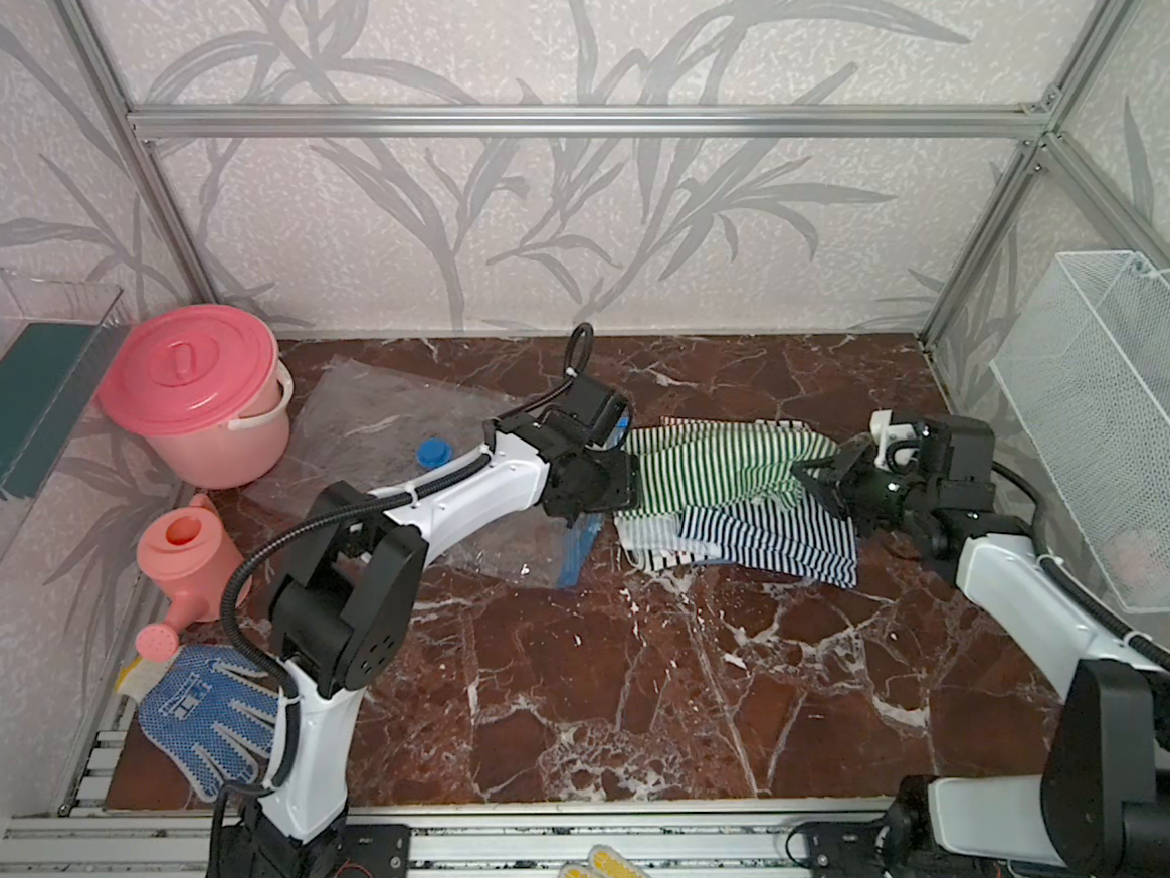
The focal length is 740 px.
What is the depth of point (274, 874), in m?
0.69
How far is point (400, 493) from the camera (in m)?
0.56
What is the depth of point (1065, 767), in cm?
46.0
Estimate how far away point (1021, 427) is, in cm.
86.9
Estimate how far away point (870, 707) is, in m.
0.85
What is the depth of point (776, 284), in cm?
120.8
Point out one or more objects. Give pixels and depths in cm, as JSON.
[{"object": "pink bucket with lid", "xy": [208, 390], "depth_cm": 91.3}]
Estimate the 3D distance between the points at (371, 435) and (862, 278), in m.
0.82
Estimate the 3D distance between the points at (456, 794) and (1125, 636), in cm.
63.2
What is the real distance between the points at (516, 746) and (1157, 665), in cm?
59.8
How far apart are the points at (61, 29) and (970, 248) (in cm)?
124.3
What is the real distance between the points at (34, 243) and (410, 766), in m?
0.71
